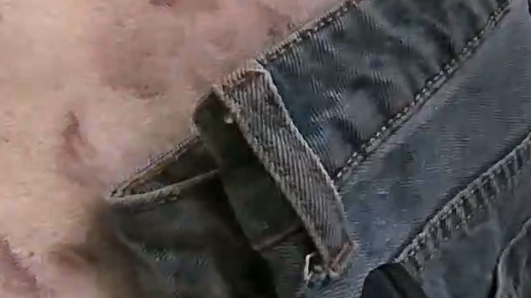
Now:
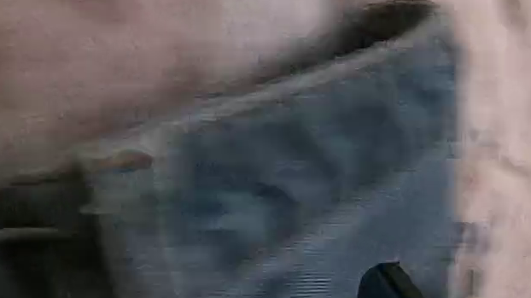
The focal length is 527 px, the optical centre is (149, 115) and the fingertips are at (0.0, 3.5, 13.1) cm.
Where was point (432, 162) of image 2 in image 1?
[511, 24]
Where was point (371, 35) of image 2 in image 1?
out of view
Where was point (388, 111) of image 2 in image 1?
out of view
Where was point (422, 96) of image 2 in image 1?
out of view
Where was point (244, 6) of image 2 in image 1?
out of view
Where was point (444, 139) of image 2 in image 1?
[514, 2]
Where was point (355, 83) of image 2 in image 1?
out of view
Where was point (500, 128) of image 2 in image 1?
out of view
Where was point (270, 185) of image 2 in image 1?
[364, 77]
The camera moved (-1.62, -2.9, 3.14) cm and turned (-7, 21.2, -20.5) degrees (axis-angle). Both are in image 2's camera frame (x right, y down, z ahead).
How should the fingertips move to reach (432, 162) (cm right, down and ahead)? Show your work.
Match in image 1: (511, 24)
Lens distortion: too large to triangulate
Depth ≈ 13.8 cm
Right of the camera ≈ 8.3 cm
Down from the camera ≈ 1.4 cm
From the fingertips = (right, down, depth) − fingertips = (8.3, 1.4, 13.8) − (0.0, 3.5, 13.1) = (8.3, -2.1, 0.7) cm
Between the fingers? no
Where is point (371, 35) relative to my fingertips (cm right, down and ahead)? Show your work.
Match in image 1: out of view, so can't triangulate
Depth ≈ 16.0 cm
Right of the camera ≈ 7.3 cm
Down from the camera ≈ -2.6 cm
From the fingertips = (right, down, depth) − fingertips = (7.3, -2.6, 16.0) − (0.0, 3.5, 13.1) = (7.3, -6.1, 2.9) cm
Between the fingers? no
